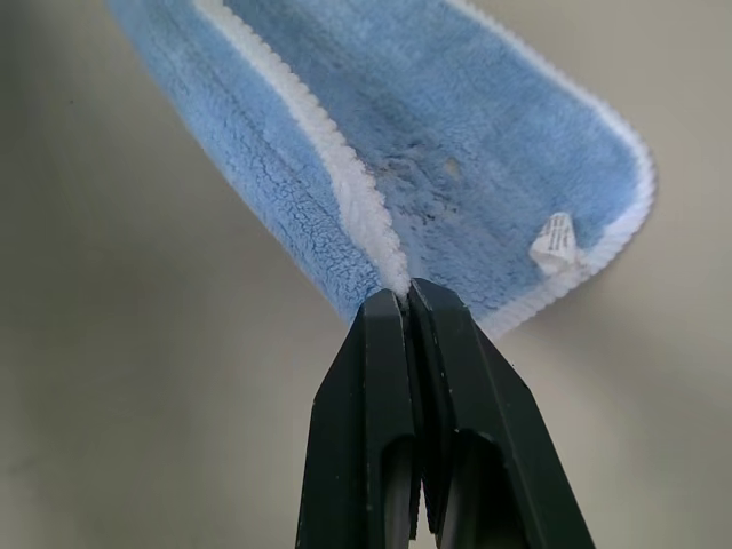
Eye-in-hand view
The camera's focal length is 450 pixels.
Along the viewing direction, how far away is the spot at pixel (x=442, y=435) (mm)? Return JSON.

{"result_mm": 62}

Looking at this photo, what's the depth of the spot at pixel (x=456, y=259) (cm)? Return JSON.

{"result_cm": 14.3}

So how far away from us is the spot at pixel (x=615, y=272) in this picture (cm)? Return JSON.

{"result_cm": 16.7}

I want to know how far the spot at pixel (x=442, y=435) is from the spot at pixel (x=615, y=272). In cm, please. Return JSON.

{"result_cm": 13.6}

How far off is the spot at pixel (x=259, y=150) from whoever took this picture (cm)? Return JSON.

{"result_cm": 12.2}

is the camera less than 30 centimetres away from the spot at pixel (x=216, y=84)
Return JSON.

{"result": true}

